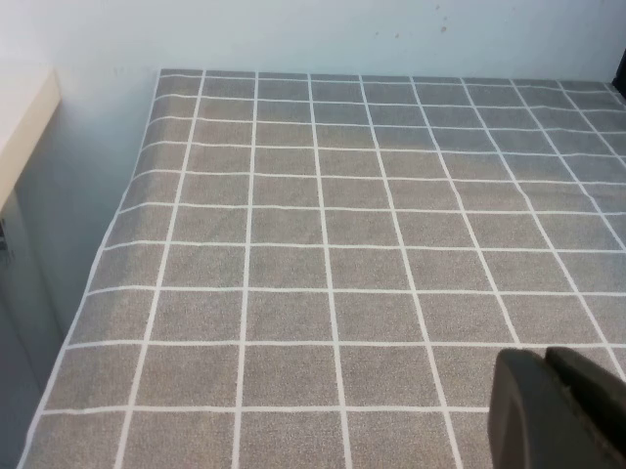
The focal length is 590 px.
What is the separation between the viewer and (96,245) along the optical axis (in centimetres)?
69.2

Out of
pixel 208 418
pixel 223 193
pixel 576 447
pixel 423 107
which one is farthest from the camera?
pixel 423 107

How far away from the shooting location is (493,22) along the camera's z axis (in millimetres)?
559

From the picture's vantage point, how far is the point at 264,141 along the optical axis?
0.480 metres

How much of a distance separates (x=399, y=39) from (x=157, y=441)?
0.434m

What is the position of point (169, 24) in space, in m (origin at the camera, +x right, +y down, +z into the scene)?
(-0.126, -0.196, 0.535)

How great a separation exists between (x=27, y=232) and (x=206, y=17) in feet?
0.976

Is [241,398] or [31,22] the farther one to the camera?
[31,22]

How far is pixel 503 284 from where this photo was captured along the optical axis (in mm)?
362

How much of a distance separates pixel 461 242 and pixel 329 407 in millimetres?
160

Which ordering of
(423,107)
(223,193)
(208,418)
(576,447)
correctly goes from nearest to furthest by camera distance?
(576,447) → (208,418) → (223,193) → (423,107)

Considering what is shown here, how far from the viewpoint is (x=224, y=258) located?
0.368 metres

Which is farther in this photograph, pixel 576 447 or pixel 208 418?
pixel 208 418

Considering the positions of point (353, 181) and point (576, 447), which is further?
point (353, 181)

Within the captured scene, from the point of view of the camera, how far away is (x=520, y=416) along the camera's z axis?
8.9 cm

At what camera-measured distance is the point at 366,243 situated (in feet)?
1.267

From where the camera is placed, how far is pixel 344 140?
49.0 centimetres

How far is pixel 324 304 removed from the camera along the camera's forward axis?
34.2 cm

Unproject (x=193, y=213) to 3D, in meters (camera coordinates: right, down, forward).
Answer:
(-0.079, -0.020, 0.401)

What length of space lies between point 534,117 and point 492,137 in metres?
0.062

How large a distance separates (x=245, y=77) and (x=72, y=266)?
1.055ft

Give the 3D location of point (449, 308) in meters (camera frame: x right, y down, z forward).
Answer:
(0.081, 0.038, 0.344)

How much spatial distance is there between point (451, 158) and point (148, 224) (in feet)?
0.796
